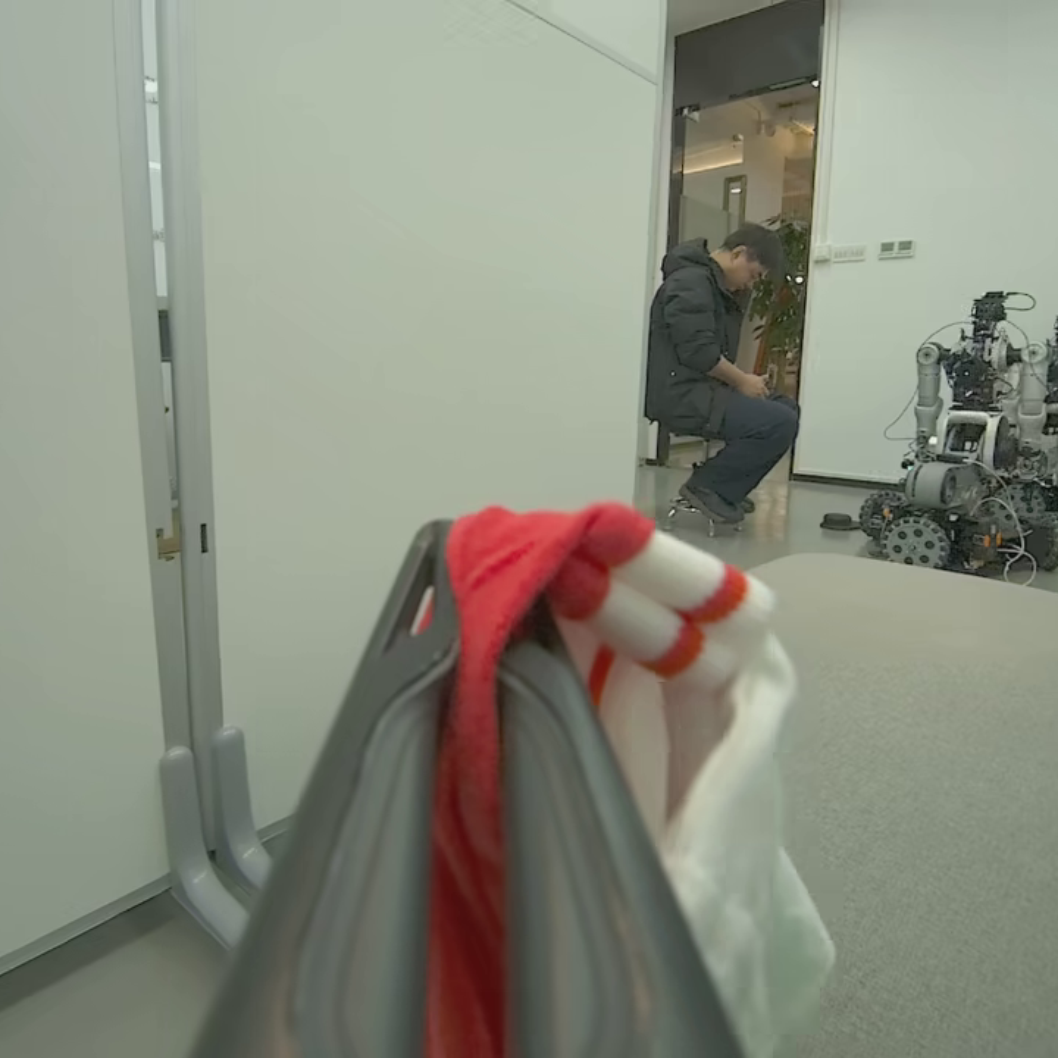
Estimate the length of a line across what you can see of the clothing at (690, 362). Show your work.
Actual size ≈ 72.1 cm
Edges: (682, 432), (705, 244)
Size in pixels = √((705 - 682)² + (432 - 244)²) = 189 px
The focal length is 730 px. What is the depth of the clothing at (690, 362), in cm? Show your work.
Depth = focal length × actual size / size in pixels = 730 × 72.1 / 189 = 278.5 cm
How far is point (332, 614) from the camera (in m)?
0.992
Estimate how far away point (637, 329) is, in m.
1.467
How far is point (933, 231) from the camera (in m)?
3.378
